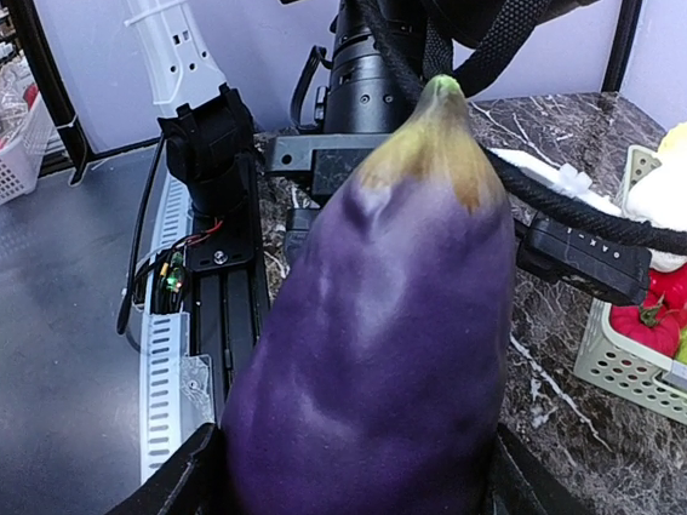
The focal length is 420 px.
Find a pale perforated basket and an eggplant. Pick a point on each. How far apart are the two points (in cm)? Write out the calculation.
Pale perforated basket: pixel (613, 362), depth: about 26.5 cm
Eggplant: pixel (360, 417), depth: about 7.0 cm
Offset across the image: about 20.9 cm
Depth offset = 26.5 - 7.0 = 19.5 cm
Total distance = sqrt(offset across the image^2 + depth offset^2) = sqrt(20.9^2 + 19.5^2) = 28.6 cm
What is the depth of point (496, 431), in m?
0.08
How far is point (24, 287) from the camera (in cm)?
40.2
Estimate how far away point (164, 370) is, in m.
0.33
